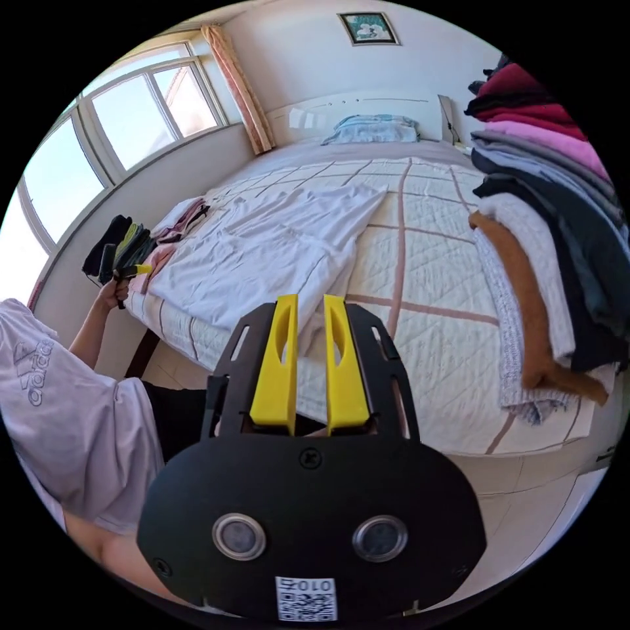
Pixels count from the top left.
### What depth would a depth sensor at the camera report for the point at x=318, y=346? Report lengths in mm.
237 mm

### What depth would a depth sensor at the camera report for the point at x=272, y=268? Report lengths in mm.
318 mm

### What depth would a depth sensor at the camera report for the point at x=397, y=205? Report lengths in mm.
365 mm

